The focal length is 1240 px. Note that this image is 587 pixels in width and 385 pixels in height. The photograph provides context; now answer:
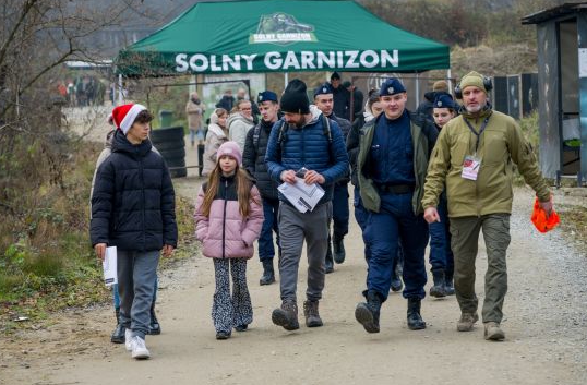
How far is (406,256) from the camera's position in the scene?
30.4ft

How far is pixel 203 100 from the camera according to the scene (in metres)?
36.8

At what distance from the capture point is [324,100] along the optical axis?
39.8 feet

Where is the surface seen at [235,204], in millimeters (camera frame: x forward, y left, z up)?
(9419, 445, -91)

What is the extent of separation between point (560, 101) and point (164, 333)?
11.1m

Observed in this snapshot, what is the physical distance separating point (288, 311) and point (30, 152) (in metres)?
7.37

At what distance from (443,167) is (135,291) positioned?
2.39m

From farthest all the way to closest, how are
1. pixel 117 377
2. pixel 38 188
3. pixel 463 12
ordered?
pixel 463 12
pixel 38 188
pixel 117 377

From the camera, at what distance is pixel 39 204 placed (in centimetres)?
1571

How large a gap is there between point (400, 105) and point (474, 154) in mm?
687

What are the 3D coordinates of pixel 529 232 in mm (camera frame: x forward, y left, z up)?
(15288, -2914, -498)

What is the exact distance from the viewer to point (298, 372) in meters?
8.01

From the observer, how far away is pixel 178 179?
2537 centimetres

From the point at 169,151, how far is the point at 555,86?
9.09m

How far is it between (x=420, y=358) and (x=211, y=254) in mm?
2007

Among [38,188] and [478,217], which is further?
[38,188]

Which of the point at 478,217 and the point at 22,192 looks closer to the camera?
the point at 478,217

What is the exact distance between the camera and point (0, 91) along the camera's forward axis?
566 inches

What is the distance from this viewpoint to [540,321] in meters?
9.53

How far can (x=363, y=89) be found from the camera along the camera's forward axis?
3882 cm

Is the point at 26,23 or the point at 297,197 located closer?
the point at 297,197

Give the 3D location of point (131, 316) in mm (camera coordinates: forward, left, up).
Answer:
(8853, 1160, -891)

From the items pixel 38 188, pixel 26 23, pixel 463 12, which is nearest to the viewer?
pixel 26 23
